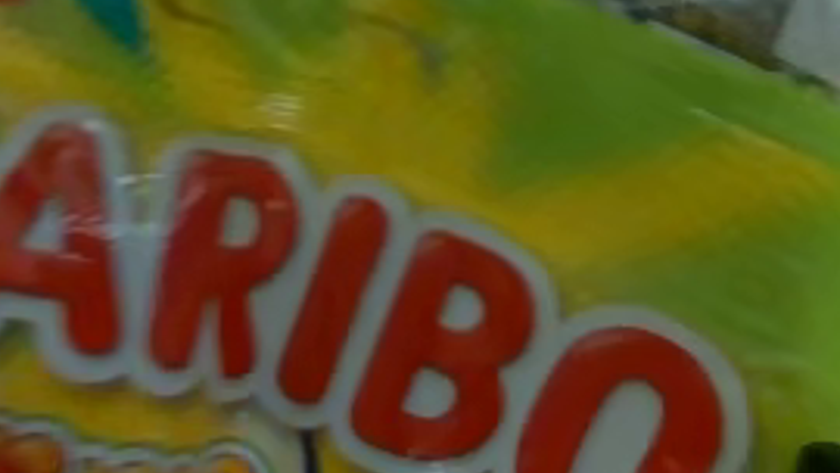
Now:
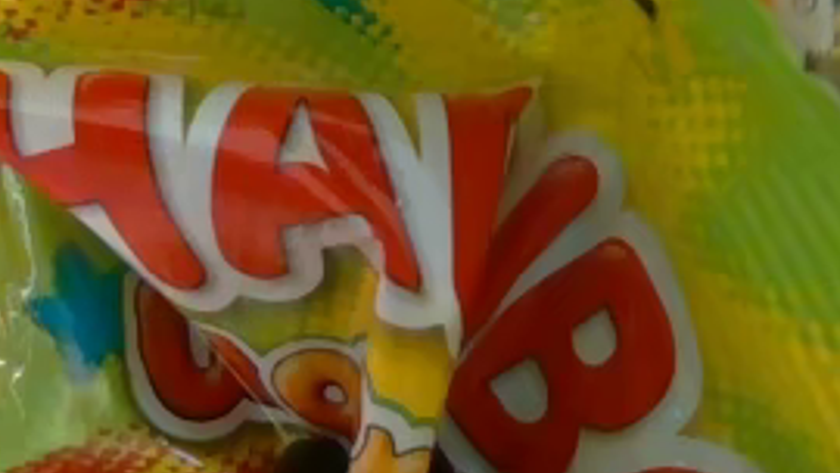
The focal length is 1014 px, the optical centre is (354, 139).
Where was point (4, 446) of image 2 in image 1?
out of view
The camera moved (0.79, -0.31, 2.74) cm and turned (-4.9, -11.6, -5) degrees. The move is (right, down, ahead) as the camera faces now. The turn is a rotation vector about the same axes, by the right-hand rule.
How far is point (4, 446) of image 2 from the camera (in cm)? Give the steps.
In image 1: out of view, so can't triangulate
Depth by eye: about 9.5 cm
